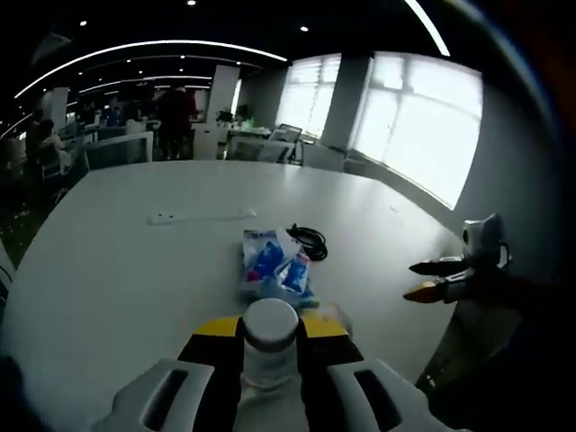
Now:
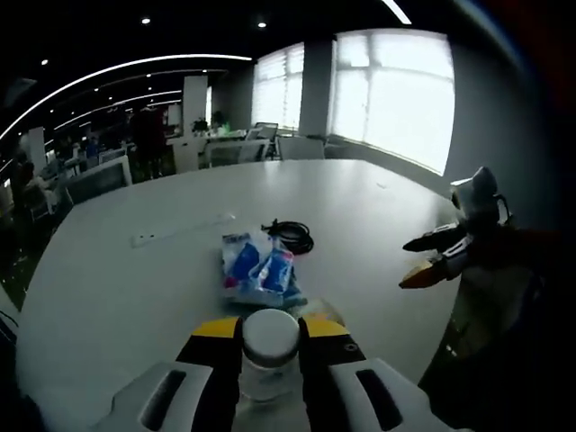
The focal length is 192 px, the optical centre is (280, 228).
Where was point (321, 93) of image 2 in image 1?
[349, 107]
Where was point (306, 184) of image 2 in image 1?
[325, 194]
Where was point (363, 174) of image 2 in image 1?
[378, 194]
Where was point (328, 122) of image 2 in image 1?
[350, 137]
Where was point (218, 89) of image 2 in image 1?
[248, 83]
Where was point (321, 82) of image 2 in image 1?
[352, 96]
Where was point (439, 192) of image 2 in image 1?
[447, 225]
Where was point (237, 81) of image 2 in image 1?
[268, 79]
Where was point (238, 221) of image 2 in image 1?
[259, 219]
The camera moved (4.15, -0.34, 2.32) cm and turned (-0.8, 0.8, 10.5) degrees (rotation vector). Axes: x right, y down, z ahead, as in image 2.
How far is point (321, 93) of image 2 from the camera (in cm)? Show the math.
Same point in image 1: (349, 107)
Lens distortion: too large to triangulate
Depth by eye ≈ 233.8 cm
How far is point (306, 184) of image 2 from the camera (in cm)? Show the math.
Same point in image 1: (325, 194)
Lens distortion: small
With the camera's turn undone = (325, 194) rotated by (0.8, -0.8, -10.5) degrees = (315, 184)
Shift in x = 315 − 306 = 9 px, too small to triangulate
Depth by eye ≈ 75.1 cm
